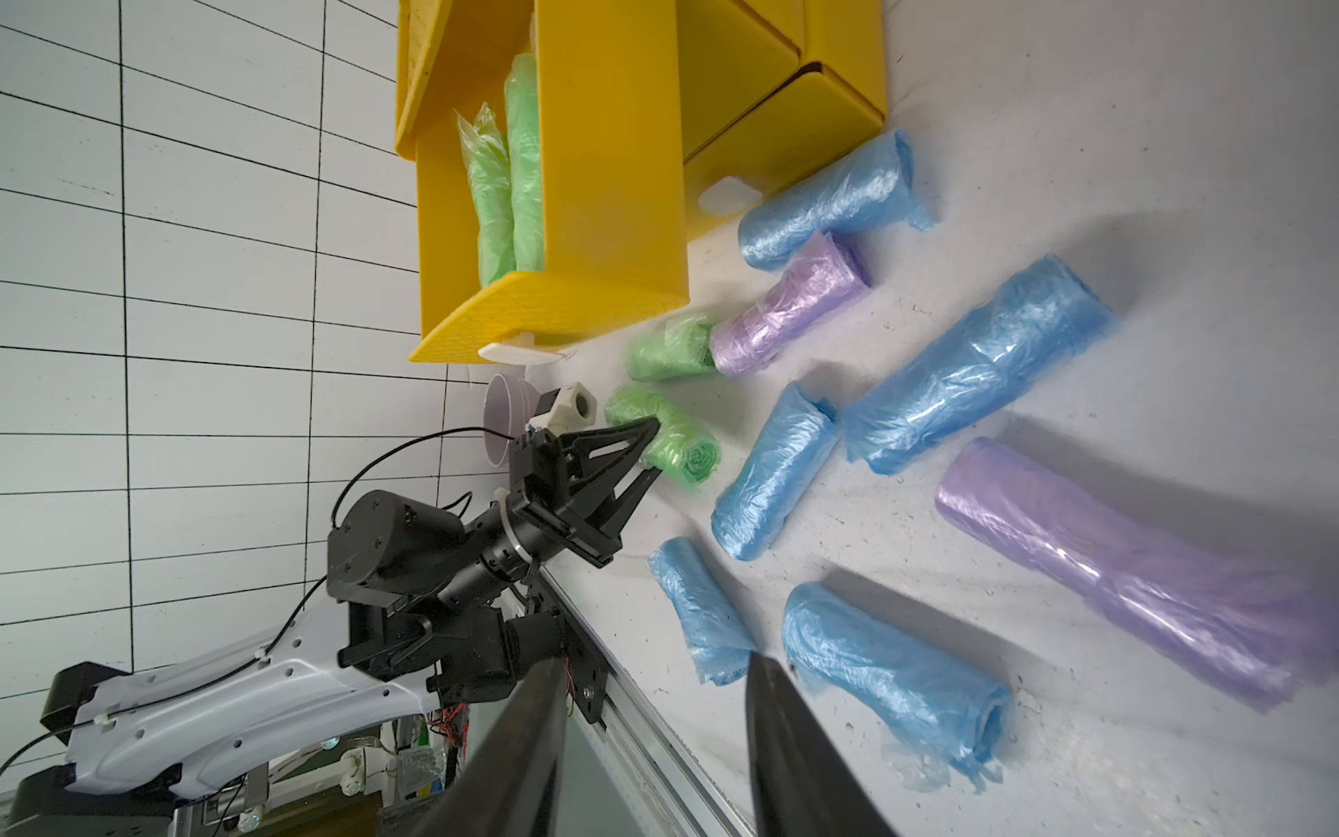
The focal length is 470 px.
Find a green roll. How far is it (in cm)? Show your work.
Position in the image: (681, 451)
Edges: (641, 462), (681, 408)
Span in the image = sqrt((681 - 641)^2 + (462 - 408)^2) = 67 px
True span: about 5.0 cm
Distance from the camera = focal length * true span / span in the image = 470 * 5.0 / 67 = 35.1 cm
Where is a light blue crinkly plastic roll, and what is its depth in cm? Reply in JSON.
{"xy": [718, 637], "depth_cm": 31.4}
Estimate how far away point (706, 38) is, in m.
0.20
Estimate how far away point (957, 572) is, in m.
0.23
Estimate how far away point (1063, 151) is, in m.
0.20
